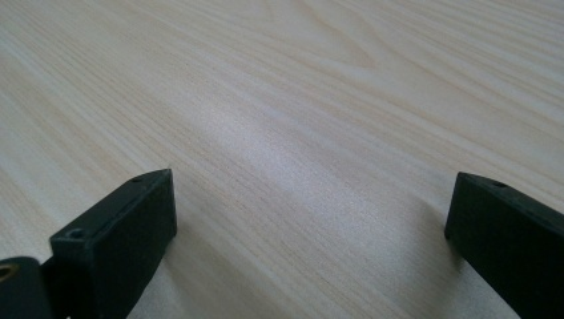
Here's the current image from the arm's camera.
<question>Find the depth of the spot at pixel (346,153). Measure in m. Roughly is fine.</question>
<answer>About 0.11 m</answer>
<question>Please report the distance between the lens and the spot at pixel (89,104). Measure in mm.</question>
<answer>About 124 mm</answer>
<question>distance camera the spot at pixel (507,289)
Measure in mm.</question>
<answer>About 64 mm</answer>
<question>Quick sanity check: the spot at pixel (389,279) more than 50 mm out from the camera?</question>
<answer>Yes</answer>
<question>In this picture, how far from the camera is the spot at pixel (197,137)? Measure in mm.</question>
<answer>About 116 mm</answer>
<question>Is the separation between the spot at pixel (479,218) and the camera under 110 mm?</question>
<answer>Yes</answer>
